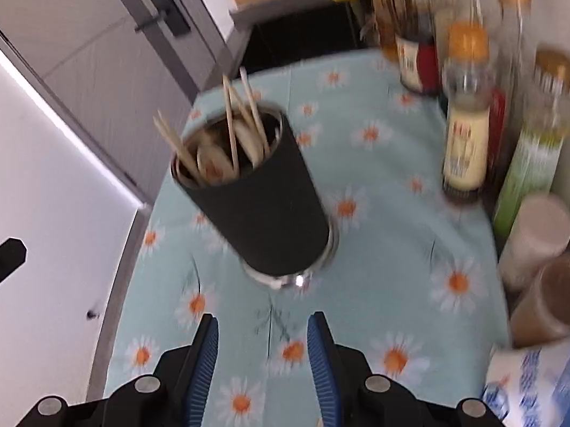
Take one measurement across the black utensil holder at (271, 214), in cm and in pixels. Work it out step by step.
Real size ~ 9.4 cm
Edges: (217, 229), (308, 171)
Size in the image = sqrt((308 - 217)**2 + (229 - 171)**2) = 108 px
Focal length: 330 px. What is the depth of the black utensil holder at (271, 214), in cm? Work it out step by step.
Depth = focal length * real size / size in the image = 330 * 9.4 / 108 = 28.7 cm
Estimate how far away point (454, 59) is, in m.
0.20
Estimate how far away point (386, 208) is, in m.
0.35
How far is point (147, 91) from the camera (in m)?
1.24
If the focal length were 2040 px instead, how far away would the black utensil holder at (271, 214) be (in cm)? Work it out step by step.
Depth = focal length * real size / size in the image = 2040 * 9.4 / 108 = 177.6 cm
